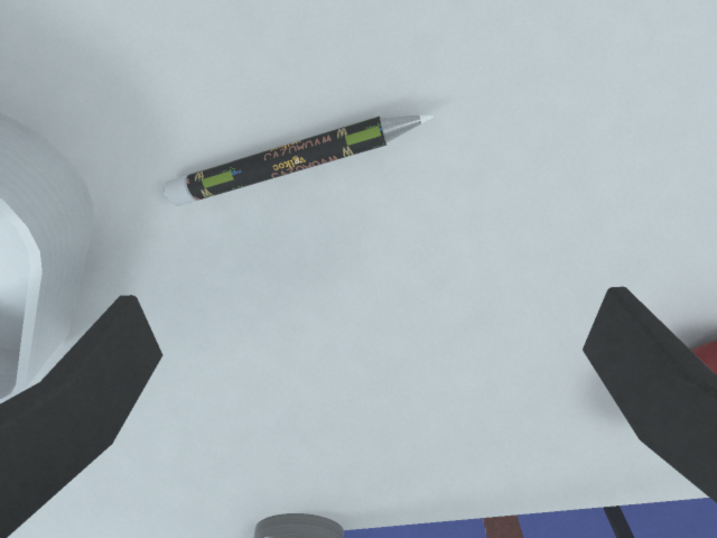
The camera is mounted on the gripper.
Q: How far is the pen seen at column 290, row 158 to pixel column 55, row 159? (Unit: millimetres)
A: Around 93 millimeters.
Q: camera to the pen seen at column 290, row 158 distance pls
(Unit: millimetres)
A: It's roughly 147 millimeters from the lens.
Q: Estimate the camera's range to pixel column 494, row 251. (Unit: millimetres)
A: Estimated at 185 millimeters.
